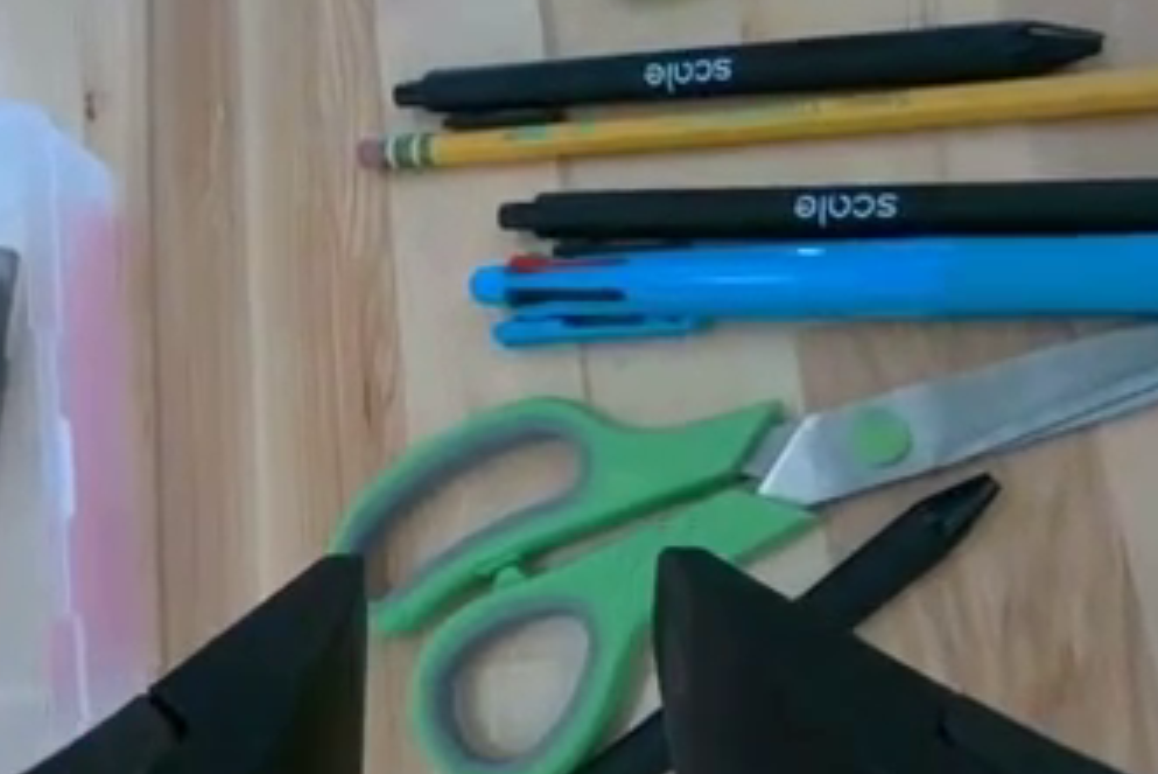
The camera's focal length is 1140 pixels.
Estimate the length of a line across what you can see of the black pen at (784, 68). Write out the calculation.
Actual size ≈ 14.5 cm
Edge pixels: (396, 100), (1101, 43)
Apparent size = √((1101 − 396)² + (100 − 43)²) = 707 px
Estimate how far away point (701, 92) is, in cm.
23.2
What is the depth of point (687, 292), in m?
0.220
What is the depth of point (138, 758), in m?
0.066
